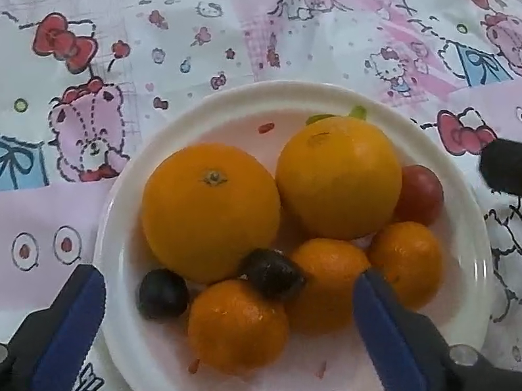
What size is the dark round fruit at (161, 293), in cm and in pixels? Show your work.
Physical span ≈ 2.3 cm
Opposite edges: (137, 293), (189, 293)
Apparent span = 189 - 137 = 52 px
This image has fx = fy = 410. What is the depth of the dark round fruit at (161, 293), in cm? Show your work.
Depth = focal length · physical span / apparent span = 410 · 2.3 / 52 = 18.1 cm
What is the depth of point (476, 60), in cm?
25.1
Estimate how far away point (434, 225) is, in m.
0.199
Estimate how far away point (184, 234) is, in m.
0.161
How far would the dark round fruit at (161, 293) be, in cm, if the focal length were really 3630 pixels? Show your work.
Depth = focal length · physical span / apparent span = 3630 · 2.3 / 52 = 160.6 cm
